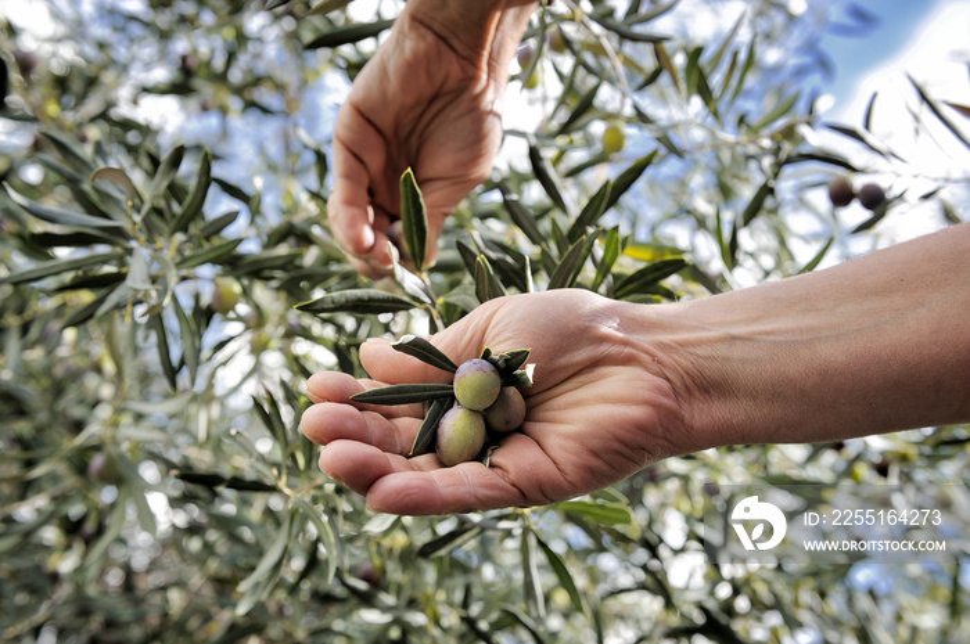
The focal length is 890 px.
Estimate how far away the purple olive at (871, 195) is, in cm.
68.7
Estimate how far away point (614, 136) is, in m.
0.698
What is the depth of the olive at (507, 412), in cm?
39.9
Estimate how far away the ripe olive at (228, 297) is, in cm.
63.0
